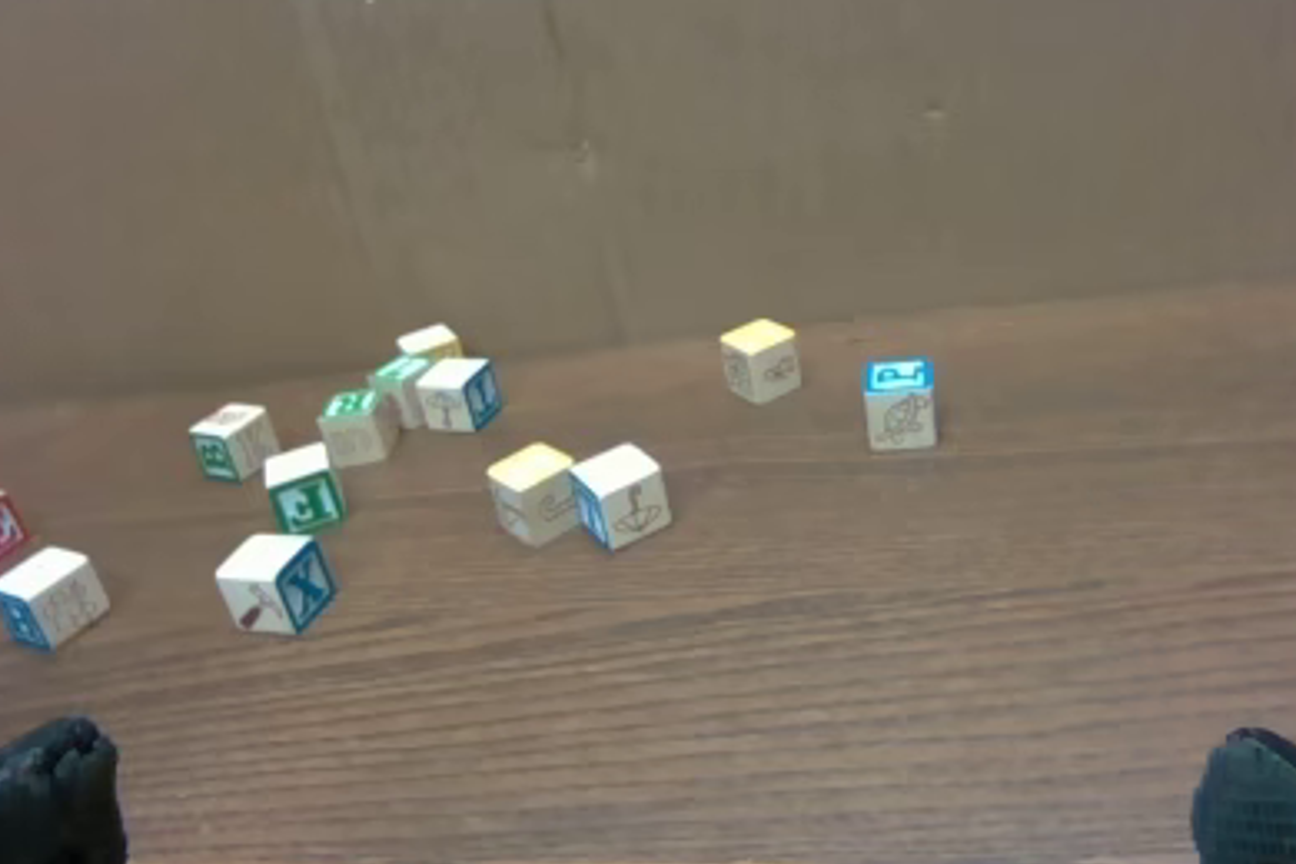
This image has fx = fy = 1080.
<question>Depth reading at the whitish cube @ (623, 510)? (in m) Digits only.</question>
<answer>0.453</answer>
<question>I'm wondering whether the whitish cube @ (623, 510) is less wide than 0.07 meters. Answer yes or no.</question>
<answer>Yes.</answer>
<question>How far is the whitish cube @ (623, 510) away from the small letter cube @ (898, 377)? (in m) Digits only.</question>
<answer>0.137</answer>
